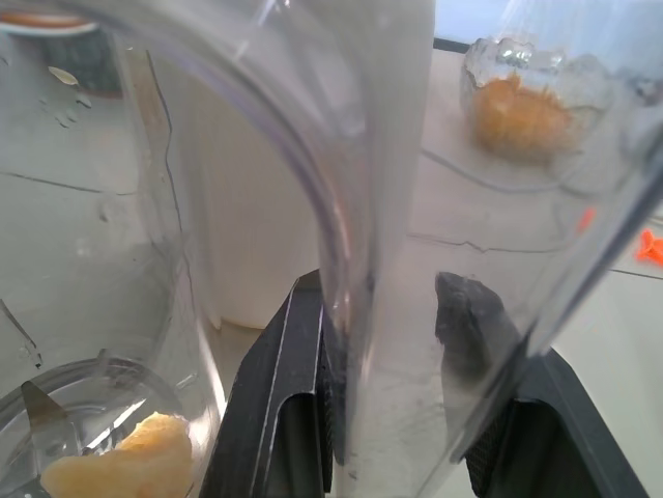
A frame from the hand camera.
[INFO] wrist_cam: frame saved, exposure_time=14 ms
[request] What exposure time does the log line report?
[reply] The log line reports an exposure time of 14 ms.
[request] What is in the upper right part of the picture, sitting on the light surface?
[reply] It is a clear bowl with something orange in it.
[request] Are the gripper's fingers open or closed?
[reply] Open, with a gap between them.
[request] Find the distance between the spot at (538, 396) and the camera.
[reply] About 0.06 meters
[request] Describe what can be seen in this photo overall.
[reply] A clear jug-like container with a thick handle fills much of the view, with a pale yellow chunk of what looks like food at its bottom. Two black gripper fingers reach in from the lower edge, on either side of the handle. Behind, on a light surface, there is a clear bowl holding something orange, and a small bright orange object sits at the right edge.
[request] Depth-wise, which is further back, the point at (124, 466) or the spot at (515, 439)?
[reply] The point at (124, 466)
